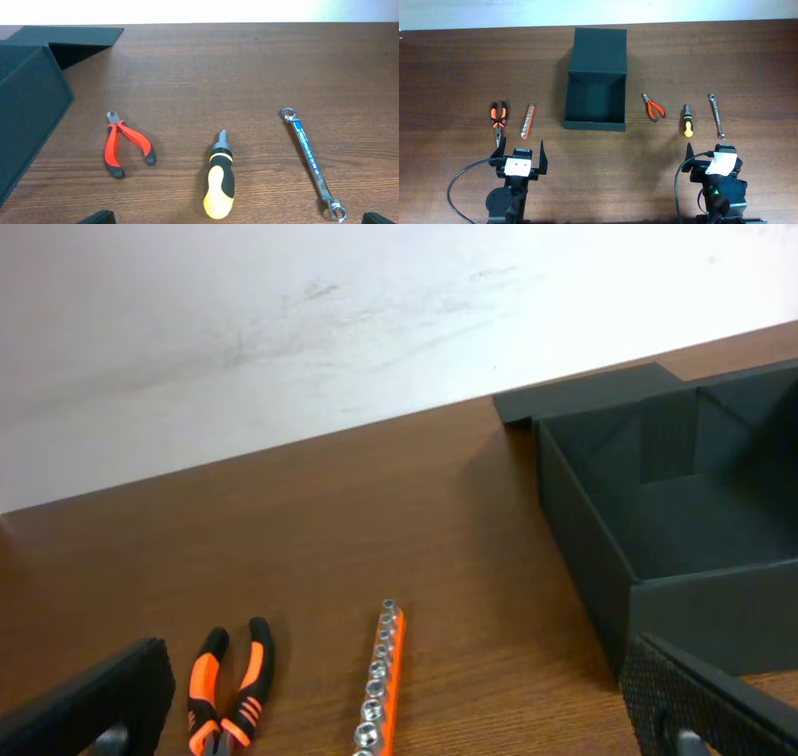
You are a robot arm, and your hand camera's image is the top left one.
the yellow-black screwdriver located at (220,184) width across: 2.5 centimetres
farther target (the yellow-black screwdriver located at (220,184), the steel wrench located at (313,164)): The steel wrench
